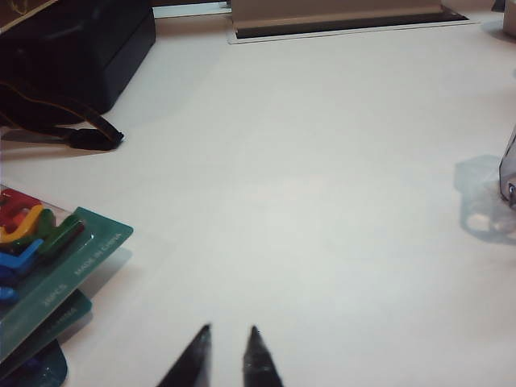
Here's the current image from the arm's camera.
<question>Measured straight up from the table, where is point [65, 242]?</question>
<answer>3.4 centimeters</answer>
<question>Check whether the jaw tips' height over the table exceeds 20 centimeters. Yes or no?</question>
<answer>No</answer>
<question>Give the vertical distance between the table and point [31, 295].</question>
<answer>3.2 centimeters</answer>
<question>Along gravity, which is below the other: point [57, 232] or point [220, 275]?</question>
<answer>Point [220, 275]</answer>
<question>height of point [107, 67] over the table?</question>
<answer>4.2 centimeters</answer>
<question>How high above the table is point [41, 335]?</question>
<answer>1.6 centimeters</answer>
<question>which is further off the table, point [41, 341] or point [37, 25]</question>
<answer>Point [37, 25]</answer>
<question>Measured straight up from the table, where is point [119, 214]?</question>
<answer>0.0 centimeters</answer>
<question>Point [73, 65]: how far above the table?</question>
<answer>5.9 centimeters</answer>
